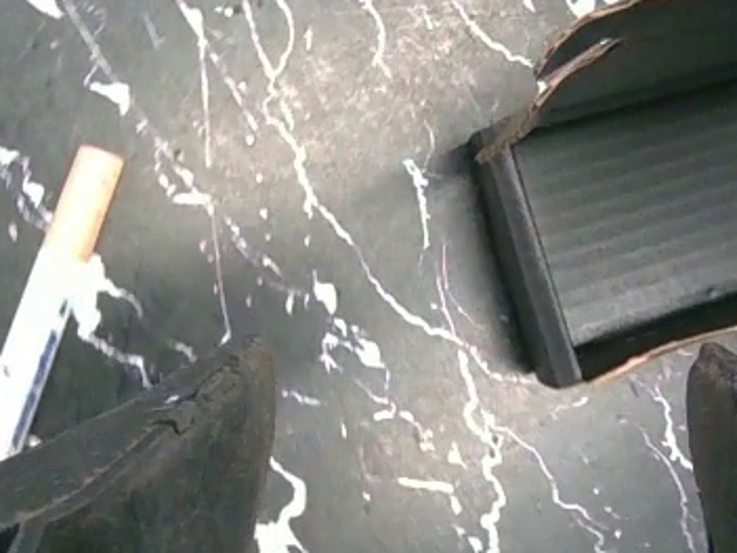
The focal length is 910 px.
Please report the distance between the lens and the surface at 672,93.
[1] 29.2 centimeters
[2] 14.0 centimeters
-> 1
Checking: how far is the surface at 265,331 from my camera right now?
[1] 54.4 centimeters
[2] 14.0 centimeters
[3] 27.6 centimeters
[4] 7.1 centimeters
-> 3
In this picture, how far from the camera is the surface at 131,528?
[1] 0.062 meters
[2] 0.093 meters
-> 2
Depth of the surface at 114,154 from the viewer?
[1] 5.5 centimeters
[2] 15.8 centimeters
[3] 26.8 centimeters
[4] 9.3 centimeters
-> 3
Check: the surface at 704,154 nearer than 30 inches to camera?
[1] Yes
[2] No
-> 1
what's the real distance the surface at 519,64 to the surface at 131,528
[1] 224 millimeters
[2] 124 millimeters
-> 1
